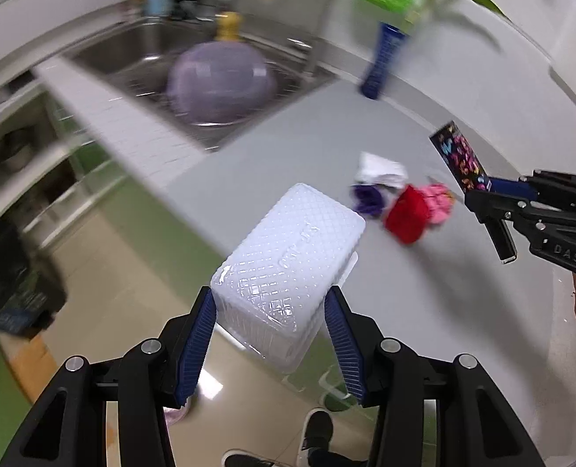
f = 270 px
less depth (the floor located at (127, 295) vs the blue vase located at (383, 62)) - the blue vase
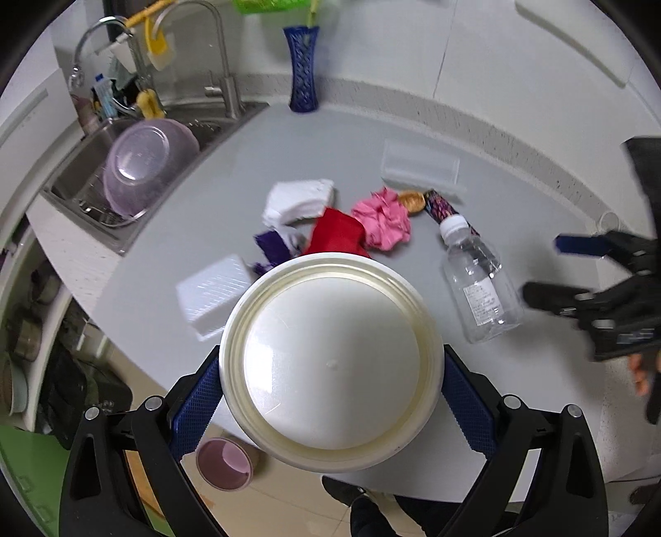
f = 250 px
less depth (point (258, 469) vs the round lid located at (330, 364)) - the round lid located at (330, 364)
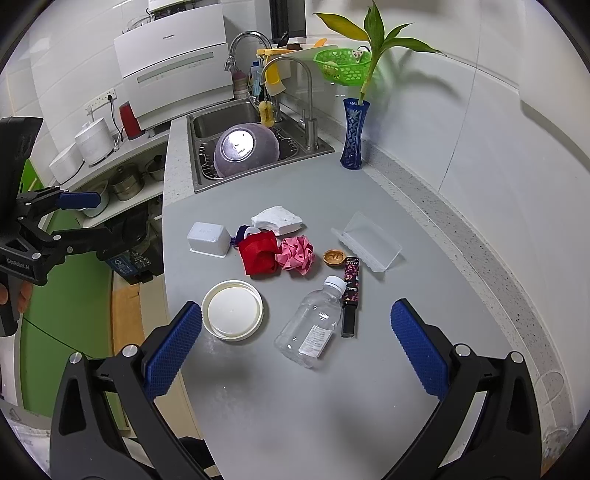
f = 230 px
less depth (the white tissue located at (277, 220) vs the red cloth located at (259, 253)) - the red cloth
